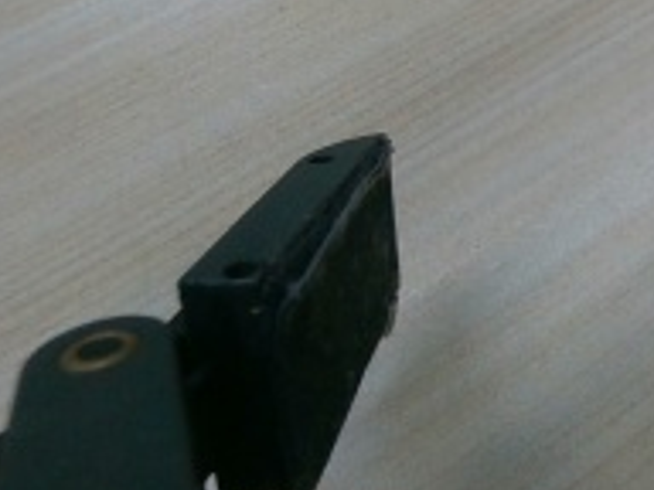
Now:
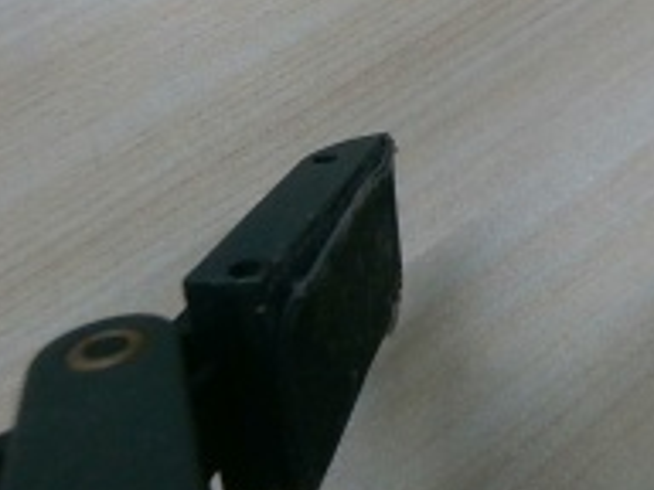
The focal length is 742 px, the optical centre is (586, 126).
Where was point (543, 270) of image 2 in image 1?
[601, 280]
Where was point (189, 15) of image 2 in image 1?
[269, 28]
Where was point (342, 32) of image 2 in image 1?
[412, 49]
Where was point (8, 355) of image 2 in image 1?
hidden
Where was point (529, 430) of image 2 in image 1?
[587, 430]
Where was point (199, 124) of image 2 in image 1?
[278, 130]
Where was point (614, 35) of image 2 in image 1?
out of view
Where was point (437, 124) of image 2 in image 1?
[502, 138]
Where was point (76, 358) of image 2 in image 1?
on the gripper
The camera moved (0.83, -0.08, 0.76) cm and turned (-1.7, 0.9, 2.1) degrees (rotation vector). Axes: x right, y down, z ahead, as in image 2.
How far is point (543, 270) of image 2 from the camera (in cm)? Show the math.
In image 1: (601, 280)
Lens distortion: small
Without the rotation = (601, 280) rotated by (1.7, -0.9, -2.1) degrees = (594, 257)
Shift in x = 594 − 543 = 51 px
Pixels from centre = 594 − 586 = 8 px
Depth = (focal length × move right − pixels from centre × move ahead) / shift = (742 × 0.83 − 8 × 0.76) / 51 = (615.86 − 6.08) / 51 = 609.78 / 51 = 12.0 cm
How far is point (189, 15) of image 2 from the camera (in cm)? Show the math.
In image 1: (269, 28)
Lens distortion: small
Without the rotation = (269, 28) rotated by (1.7, -0.9, -2.1) degrees = (250, 17)
Shift in x = 250 − 189 = 61 px
Pixels from centre = 250 − 586 = -336 px
Depth = (focal length × move right − pixels from centre × move ahead) / shift = (742 × 0.83 − (-336) × 0.76) / 61 = (615.86 − (-255.36)) / 61 = 871.22 / 61 = 14.3 cm
